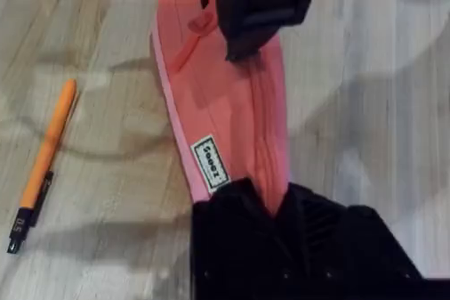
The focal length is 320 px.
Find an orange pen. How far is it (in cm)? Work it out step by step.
Position in the image: (41, 174)
Edges: (13, 253), (75, 83)
Span in the image = sqrt((75 - 13)^2 + (253 - 83)^2) = 181 px
True span: about 14.2 cm
Depth = focal length * true span / span in the image = 320 * 14.2 / 181 = 25.1 cm
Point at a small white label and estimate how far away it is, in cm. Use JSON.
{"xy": [205, 150], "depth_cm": 22.7}
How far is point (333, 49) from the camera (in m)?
0.314
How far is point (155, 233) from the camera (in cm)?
24.8
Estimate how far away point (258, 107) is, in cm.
19.7
